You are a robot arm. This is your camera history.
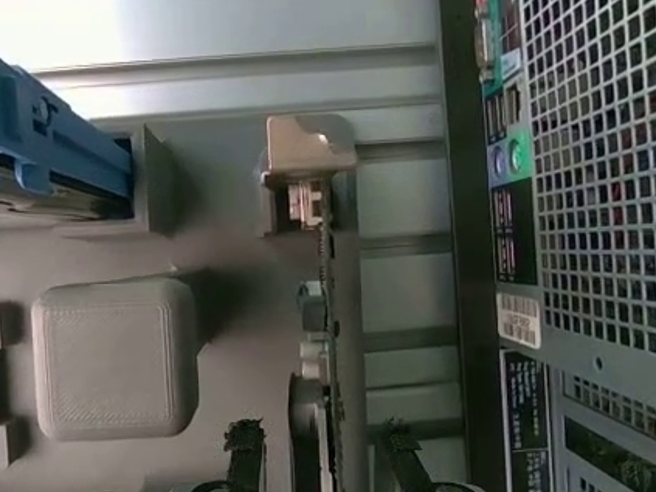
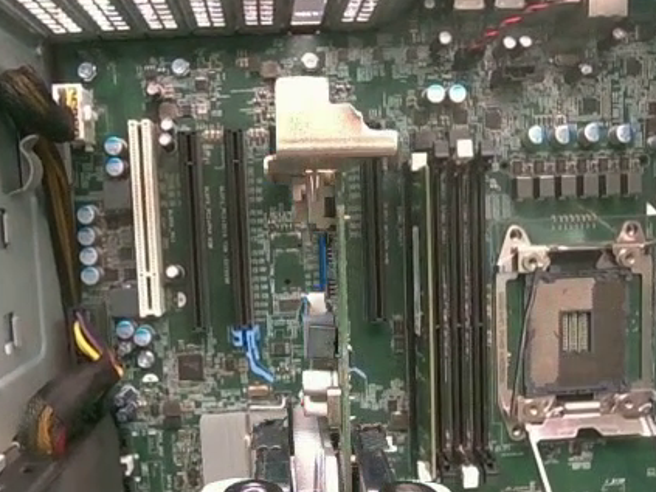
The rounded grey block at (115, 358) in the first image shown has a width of 3.0 centimeters.
